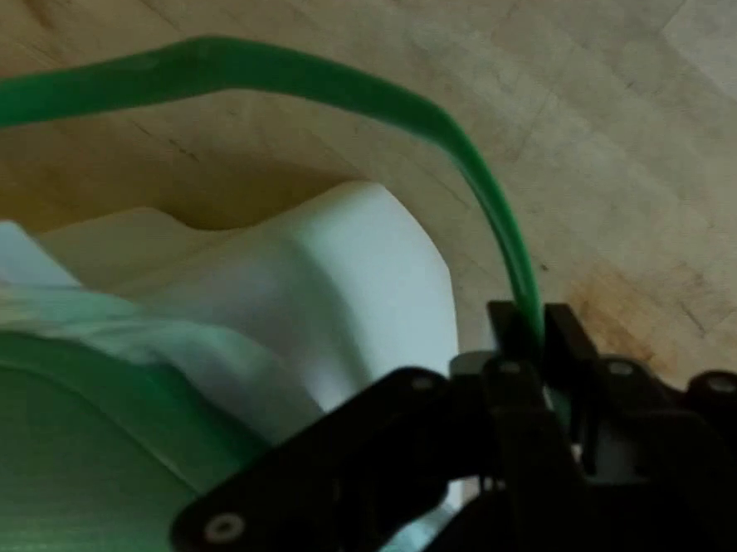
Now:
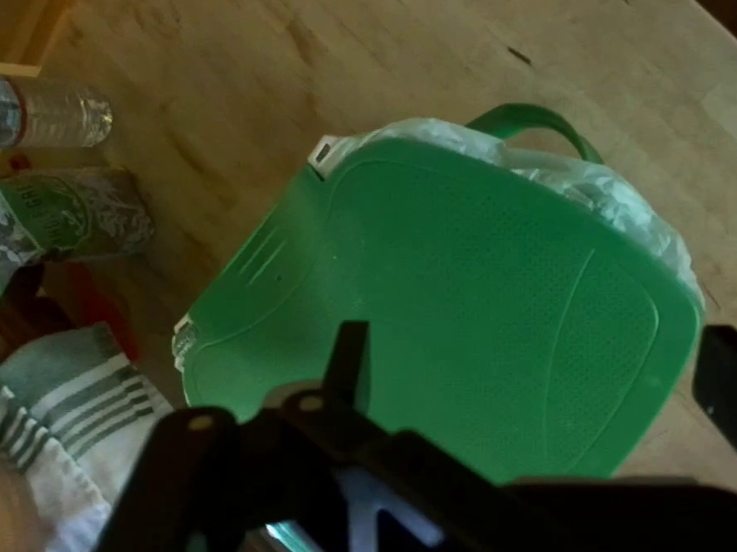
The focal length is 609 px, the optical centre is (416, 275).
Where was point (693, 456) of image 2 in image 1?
hidden
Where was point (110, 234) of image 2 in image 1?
out of view
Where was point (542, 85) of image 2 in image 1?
[417, 28]
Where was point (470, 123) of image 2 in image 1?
[315, 97]
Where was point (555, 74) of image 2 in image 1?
[435, 7]
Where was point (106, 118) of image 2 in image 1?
out of view
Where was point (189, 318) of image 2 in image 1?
out of view
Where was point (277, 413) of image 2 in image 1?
on the gripper
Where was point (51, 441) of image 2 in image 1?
out of view
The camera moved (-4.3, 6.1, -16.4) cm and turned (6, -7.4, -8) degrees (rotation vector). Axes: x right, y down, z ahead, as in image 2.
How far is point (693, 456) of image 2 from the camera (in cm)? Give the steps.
Same point in image 1: hidden, so can't triangulate
Depth by eye ≈ 48.9 cm
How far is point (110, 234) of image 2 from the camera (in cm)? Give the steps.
Same point in image 1: out of view, so can't triangulate
Depth by eye ≈ 56.8 cm
